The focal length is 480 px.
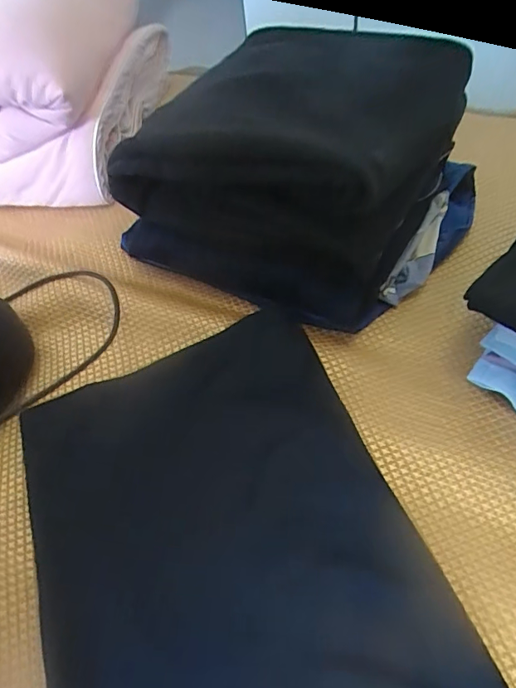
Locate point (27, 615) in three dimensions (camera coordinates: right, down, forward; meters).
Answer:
(-0.158, 0.187, 0.332)

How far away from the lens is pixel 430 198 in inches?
20.06

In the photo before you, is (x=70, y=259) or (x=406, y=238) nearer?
(x=406, y=238)

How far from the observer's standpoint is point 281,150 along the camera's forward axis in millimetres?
345

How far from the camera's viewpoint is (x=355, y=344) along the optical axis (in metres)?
0.44

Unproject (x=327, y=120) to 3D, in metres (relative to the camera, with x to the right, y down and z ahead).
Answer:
(0.057, -0.185, 0.399)

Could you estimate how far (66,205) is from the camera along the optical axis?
0.58 meters

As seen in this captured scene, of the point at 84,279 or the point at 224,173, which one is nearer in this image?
the point at 224,173

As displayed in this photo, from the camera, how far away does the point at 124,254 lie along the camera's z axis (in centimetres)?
53.1

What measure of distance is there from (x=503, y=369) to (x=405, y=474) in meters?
0.12

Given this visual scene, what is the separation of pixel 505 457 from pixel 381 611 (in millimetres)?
150

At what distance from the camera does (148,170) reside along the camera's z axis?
0.42 m

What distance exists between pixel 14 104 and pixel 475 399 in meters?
0.52

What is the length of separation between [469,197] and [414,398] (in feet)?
0.92

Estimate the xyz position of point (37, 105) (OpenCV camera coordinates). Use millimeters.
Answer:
(-226, -245, 495)

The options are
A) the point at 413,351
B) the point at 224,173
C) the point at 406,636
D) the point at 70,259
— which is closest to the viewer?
the point at 406,636

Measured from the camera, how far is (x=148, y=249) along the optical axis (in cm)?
50.3

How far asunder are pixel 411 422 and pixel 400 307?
0.12m

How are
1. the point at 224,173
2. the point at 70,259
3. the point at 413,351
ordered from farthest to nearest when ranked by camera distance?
the point at 70,259, the point at 413,351, the point at 224,173

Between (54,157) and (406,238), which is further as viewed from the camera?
(54,157)

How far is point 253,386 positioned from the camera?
16.34 inches

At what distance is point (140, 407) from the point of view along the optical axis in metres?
0.43
